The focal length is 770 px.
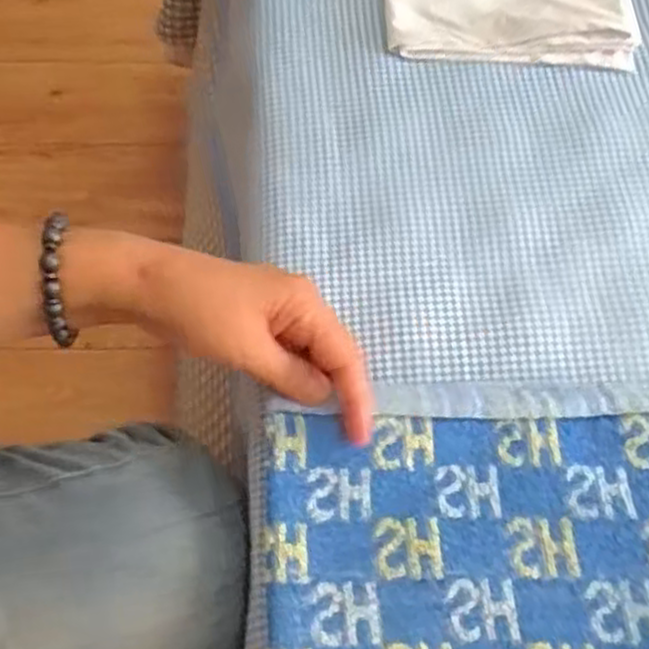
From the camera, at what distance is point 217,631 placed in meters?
0.403

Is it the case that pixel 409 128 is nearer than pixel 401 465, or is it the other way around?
pixel 401 465

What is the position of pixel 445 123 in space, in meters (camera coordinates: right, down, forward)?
(0.088, -0.150, 0.580)

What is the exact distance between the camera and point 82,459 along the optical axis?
426mm

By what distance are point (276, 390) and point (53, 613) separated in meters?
0.153

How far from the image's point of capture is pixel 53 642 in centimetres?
36.7

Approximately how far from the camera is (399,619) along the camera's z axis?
384 mm

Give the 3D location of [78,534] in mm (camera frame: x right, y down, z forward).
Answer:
(-123, 104, 379)

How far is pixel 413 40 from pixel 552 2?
4.27 inches

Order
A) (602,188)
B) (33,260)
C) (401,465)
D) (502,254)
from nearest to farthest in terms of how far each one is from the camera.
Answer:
(33,260)
(401,465)
(602,188)
(502,254)

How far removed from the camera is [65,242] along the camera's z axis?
369 millimetres

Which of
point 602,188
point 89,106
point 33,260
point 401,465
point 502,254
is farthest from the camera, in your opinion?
point 89,106

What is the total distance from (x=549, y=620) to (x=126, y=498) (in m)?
0.215

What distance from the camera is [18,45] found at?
113.9cm

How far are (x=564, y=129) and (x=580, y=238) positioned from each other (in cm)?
8.8

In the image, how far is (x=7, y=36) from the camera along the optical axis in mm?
1160

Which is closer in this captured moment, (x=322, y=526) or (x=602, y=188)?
(x=322, y=526)

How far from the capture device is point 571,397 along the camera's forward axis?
0.426m

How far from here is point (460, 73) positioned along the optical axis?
53.6 centimetres

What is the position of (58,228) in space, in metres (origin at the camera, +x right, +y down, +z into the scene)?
(-0.131, -0.047, 0.370)

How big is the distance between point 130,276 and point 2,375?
665mm

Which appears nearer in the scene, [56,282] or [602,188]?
[56,282]

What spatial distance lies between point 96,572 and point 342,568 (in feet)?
0.397
